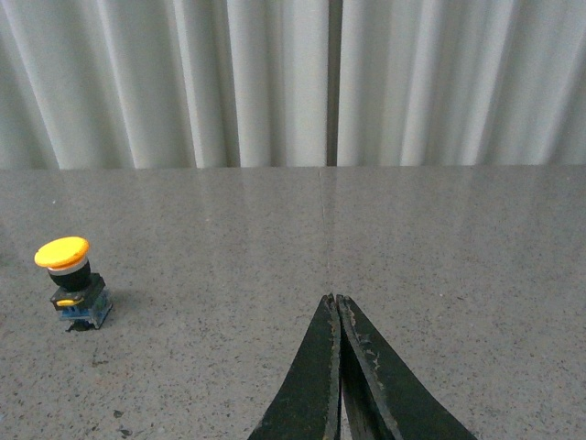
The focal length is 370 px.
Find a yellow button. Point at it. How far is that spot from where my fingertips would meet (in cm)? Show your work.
Where the fingertips would meet: pixel (322, 306), depth: about 10.0 cm
Yellow button: pixel (64, 252), depth: about 28.3 cm
Forward = object depth - fingertip depth = 28.3 - 10.0 = 18.3 cm
Right of the fingertips: about -18.7 cm
Down from the fingertips: about 0.0 cm
Distance = sqrt(forward^2 + right^2 + down^2) = sqrt(18.3^2 + (-18.7)^2 + 0.0^2) = 26.2 cm
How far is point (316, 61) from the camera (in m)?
0.580
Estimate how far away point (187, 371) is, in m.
0.276
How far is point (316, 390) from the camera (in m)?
0.065
